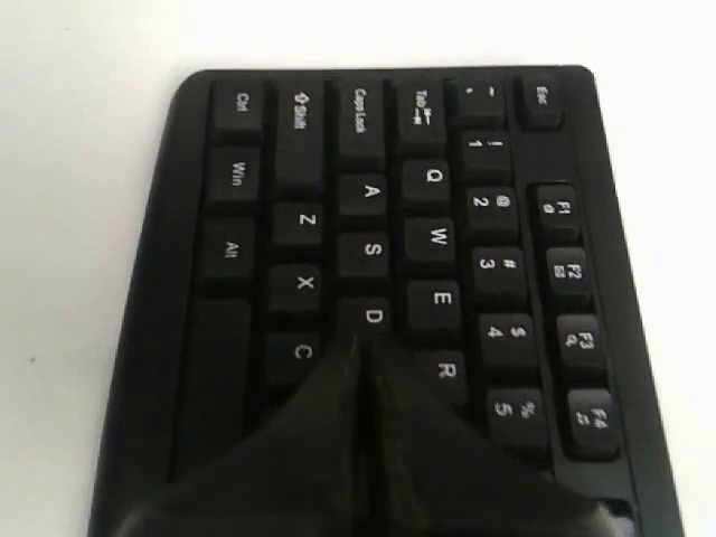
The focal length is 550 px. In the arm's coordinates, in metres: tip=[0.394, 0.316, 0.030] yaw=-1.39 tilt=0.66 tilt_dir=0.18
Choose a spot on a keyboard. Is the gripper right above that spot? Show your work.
Keyboard: at (431, 207)
Where the gripper would land: (361, 403)
Gap right in the picture ≈ 0.020 m
Gap up in the picture ≈ 0.055 m
Picture right, in the arm's axes = (cos(yaw), sin(yaw)) = (cos(-1.39), sin(-1.39)) = (0.180, -0.984)
Picture up, in the arm's axes = (-sin(yaw), cos(yaw)) = (0.984, 0.180)
Move = gap right × picture right + gap up × picture up = 0.020 × (0.180, -0.984) + 0.055 × (0.984, 0.180) = (0.058, -0.010) m
New position = tip + move = (0.394, 0.316) + (0.058, -0.010) = (0.452, 0.306) m
Distance to move = √(0.058² + (-0.010)²) = 0.059 m
Lined up (within 0.02 m)? 0.059 ≥ 0.02, so no
